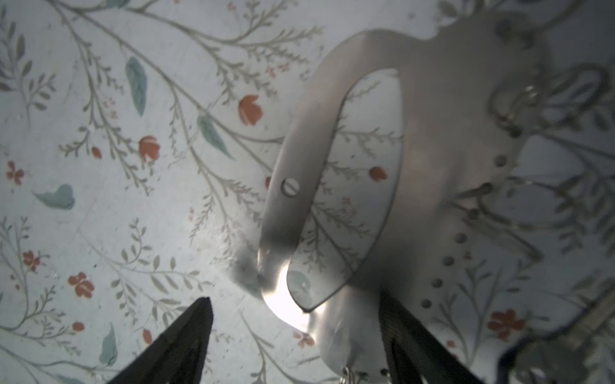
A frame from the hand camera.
Question: so is the metal key at 549,360 left of the tool tip or what
a: Yes
b: No
Answer: b

Question: Left of the end effector or right of it, where's the metal plate at 453,69?
a: right
b: left
Answer: a

Question: State the up/down offset of the metal key at 549,360 from the gripper's pointing line in the end effector's frame.
Answer: Down 1.1 cm

